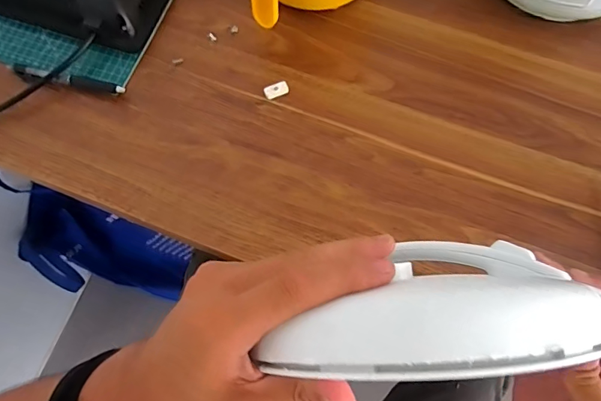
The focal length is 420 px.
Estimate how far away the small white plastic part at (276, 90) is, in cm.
46.2
